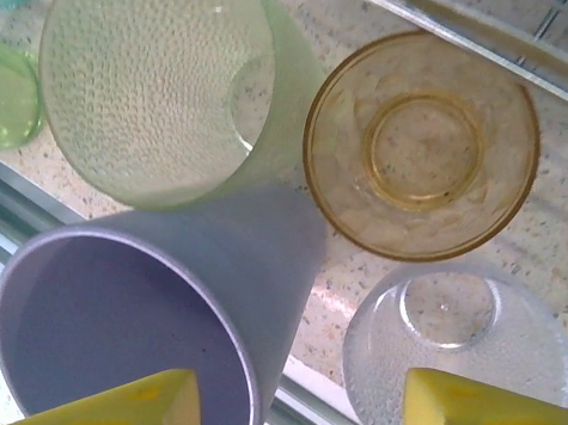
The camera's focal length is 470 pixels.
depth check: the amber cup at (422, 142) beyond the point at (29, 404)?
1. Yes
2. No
1.
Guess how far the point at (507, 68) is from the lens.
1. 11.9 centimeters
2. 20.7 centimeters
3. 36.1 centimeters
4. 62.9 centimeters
2.
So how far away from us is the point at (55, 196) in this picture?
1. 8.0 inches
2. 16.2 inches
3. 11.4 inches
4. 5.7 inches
3.
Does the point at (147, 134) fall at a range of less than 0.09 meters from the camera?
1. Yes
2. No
2.
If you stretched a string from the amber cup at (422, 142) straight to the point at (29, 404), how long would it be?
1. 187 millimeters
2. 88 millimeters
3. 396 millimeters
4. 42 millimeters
1.
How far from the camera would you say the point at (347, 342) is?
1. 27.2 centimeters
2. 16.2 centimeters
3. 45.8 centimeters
2.
